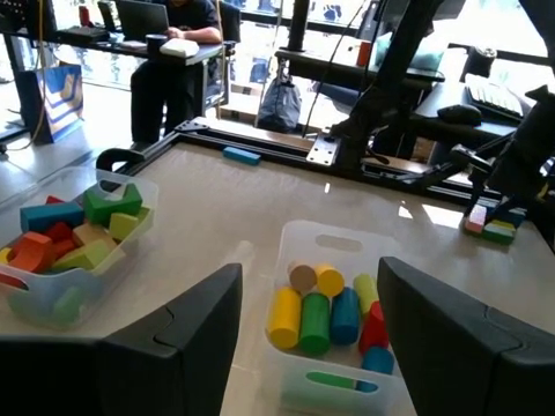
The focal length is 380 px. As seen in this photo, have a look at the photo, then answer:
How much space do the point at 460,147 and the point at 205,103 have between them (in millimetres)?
2153

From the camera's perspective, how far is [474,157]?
596mm

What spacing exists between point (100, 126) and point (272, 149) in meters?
2.735

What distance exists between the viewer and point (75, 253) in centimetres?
39.5

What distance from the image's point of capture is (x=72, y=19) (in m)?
2.277

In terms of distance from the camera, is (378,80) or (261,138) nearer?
(378,80)

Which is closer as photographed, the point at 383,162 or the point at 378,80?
the point at 378,80

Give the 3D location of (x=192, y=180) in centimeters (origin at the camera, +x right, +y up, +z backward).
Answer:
(-15.3, 4.8, -66.5)

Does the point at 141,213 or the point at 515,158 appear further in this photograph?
the point at 515,158

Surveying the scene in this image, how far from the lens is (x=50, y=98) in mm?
2608

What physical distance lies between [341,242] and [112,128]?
9.939ft

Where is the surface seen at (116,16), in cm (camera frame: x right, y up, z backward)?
(-99.5, 117.8, -226.1)

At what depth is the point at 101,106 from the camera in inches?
133.10

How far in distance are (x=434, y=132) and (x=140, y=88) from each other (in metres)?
2.045

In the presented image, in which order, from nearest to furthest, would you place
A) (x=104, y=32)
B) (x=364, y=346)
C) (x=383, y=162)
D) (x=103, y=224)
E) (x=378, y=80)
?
(x=364, y=346)
(x=103, y=224)
(x=378, y=80)
(x=383, y=162)
(x=104, y=32)

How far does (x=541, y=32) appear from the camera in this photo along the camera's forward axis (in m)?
0.507

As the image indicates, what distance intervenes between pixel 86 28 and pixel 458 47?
2.163 metres

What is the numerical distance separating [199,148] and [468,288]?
1.817ft

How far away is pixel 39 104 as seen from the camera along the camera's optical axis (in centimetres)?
257.3

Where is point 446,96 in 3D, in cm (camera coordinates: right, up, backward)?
(49.7, 32.8, -112.1)

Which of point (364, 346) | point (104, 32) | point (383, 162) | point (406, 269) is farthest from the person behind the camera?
point (104, 32)

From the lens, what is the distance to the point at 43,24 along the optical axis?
78.93 inches

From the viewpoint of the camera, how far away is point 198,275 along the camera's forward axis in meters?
0.462
